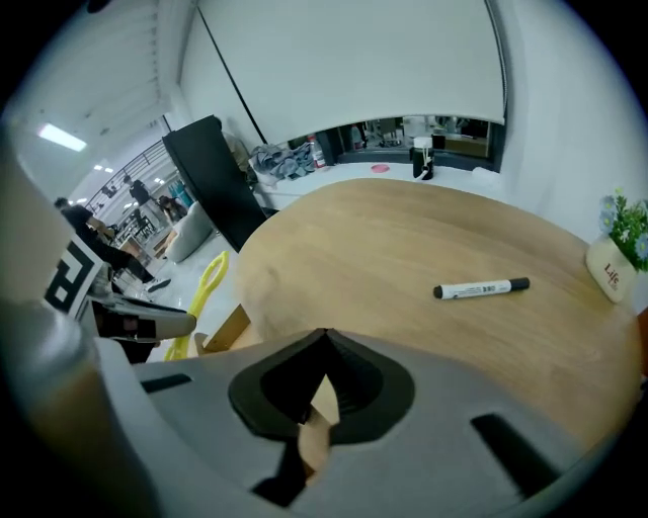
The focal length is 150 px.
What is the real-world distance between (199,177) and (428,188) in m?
1.264

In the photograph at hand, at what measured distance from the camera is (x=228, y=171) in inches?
36.77

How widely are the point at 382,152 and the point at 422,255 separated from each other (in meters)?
0.786

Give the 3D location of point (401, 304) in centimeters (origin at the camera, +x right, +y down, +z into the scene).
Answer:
(8.9, 6.1, 16.8)

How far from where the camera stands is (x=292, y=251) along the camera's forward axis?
0.295m

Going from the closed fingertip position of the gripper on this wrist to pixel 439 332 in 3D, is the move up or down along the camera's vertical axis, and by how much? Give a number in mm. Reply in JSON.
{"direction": "down", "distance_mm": 32}

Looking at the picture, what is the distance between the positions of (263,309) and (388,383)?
0.208 m

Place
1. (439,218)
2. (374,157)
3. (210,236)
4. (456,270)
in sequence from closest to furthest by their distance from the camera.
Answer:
(456,270) < (439,218) < (374,157) < (210,236)

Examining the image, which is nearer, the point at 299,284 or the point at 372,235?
the point at 299,284

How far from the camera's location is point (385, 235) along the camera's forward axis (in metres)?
0.257

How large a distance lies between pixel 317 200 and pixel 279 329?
13.92 inches

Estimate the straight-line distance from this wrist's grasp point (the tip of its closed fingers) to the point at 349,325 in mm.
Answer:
76

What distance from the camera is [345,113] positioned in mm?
586

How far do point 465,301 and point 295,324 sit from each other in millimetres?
213

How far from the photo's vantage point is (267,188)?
1193 millimetres

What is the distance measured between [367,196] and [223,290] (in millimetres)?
1089

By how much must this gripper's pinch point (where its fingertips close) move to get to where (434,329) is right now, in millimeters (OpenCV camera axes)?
(123, 30, 29)

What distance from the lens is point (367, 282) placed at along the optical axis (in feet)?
0.662

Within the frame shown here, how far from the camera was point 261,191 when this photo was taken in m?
1.325

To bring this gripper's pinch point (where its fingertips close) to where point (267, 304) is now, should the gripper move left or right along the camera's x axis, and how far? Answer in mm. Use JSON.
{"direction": "left", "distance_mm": 83}

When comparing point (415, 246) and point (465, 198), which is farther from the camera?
point (465, 198)

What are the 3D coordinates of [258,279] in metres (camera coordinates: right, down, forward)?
(-0.124, 0.049, 0.264)

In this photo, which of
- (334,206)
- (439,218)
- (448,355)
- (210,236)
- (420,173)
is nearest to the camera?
(448,355)

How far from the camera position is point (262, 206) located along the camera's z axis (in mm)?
1569

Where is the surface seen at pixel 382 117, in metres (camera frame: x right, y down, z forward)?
(0.231, -0.562, 0.495)

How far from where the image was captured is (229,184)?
97.4cm

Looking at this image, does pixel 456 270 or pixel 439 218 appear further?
pixel 439 218
